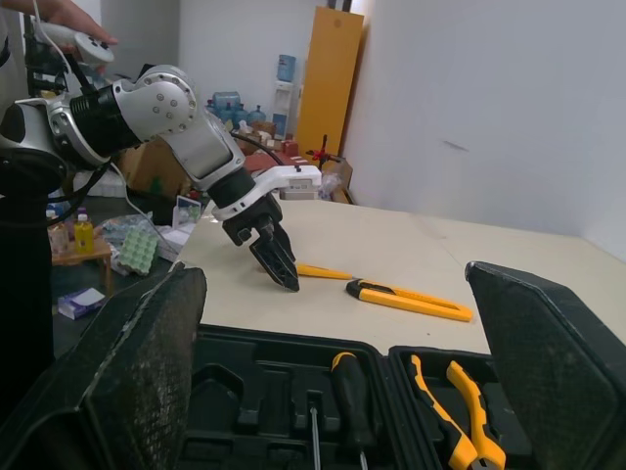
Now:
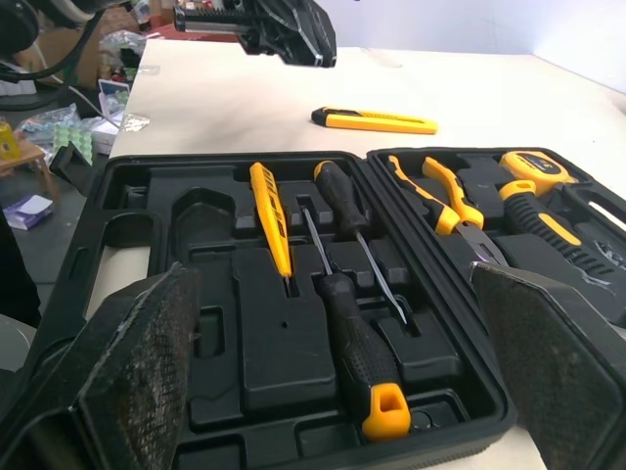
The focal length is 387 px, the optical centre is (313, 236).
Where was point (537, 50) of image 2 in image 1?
[587, 233]
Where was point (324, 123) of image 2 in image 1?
[357, 296]
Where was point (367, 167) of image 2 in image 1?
[386, 367]
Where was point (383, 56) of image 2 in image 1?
[430, 224]
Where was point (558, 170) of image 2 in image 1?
hidden
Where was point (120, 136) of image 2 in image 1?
hidden
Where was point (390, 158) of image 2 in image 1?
[413, 358]
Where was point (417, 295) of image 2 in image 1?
out of view
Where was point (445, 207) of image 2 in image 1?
[463, 435]
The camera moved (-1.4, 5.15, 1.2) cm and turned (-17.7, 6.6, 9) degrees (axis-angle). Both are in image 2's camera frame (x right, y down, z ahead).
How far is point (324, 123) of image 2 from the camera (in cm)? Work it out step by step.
Same point in image 1: (357, 296)
Lens distortion: small
Corrected for the turn = (357, 296) rotated by (17.7, -6.6, -9) degrees = (311, 172)
Parallax in y = 172 − 123 = 49 px
Pixels from centre = 172 − 236 = -64 px
Depth = (focal length × move down − pixels from centre × move ahead) / parallax = (387 × 5.15 − (-64) × 1.2) / 49 = (1993.05 − (-76.8)) / 49 = 2069.85 / 49 = 42.2 cm
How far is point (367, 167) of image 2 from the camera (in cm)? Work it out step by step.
Same point in image 1: (386, 367)
Lens distortion: small
Corrected for the turn = (386, 367) rotated by (17.7, -6.6, -9) degrees = (347, 233)
Parallax in y = 233 − 167 = 66 px
Pixels from centre = 233 − 236 = -3 px
Depth = (focal length × move down − pixels from centre × move ahead) / parallax = (387 × 5.15 − (-3) × 1.2) / 66 = (1993.05 − (-3.6)) / 66 = 1996.65 / 66 = 30.3 cm
